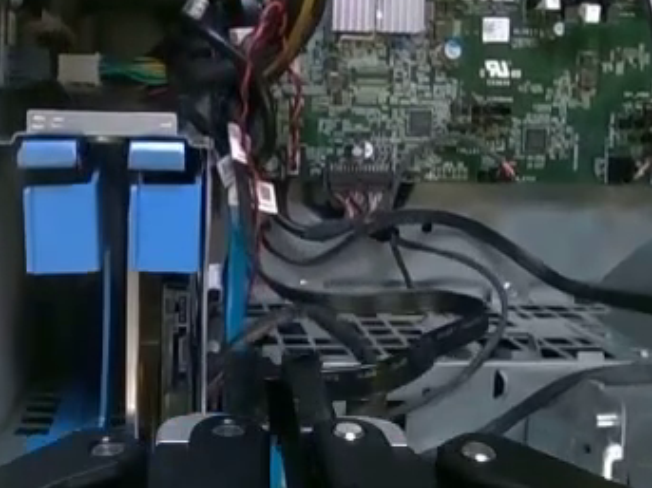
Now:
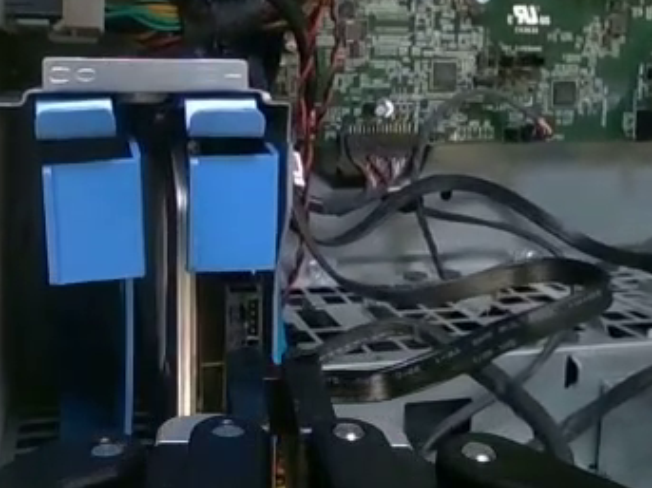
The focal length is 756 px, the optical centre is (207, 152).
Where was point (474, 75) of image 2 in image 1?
[448, 121]
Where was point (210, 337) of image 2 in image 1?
[149, 322]
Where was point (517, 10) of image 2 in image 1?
[490, 65]
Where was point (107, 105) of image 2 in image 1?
[72, 144]
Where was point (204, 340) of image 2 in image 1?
[144, 324]
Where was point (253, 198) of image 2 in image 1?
[179, 217]
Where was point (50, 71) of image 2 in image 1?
[31, 119]
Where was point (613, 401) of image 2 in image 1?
[527, 409]
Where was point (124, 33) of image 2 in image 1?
[120, 86]
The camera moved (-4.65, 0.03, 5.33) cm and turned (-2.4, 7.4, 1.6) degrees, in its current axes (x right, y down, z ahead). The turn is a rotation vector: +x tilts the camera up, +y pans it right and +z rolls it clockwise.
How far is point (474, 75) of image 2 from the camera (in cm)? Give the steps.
Same point in image 1: (448, 121)
Lens distortion: small
With the camera's turn undone = (448, 121) rotated by (2.4, -7.4, -1.6) degrees = (343, 85)
Disparity in x = 343 − 474 = -131 px
Pixels from centre = 343 − 207 = 136 px
Depth = (focal length × move right − pixels from centre × move ahead) / disparity = (756 × (-4.65) − 136 × 5.33) / (-131) = (-3515.4 − 724.88) / (-131) = -4240.28 / (-131) = 32.4 cm
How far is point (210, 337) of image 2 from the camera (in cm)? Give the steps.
Same point in image 1: (149, 322)
Lens distortion: small
With the camera's turn undone = (149, 322) rotated by (2.4, -7.4, -1.6) degrees = (55, 295)
Disparity in x = 55 − 210 = -155 px
Pixels from centre = 55 − 207 = -152 px
Depth = (focal length × move right − pixels from centre × move ahead) / disparity = (756 × (-4.65) − (-152) × 5.33) / (-155) = (-3515.4 − (-810.16)) / (-155) = -2705.24 / (-155) = 17.5 cm
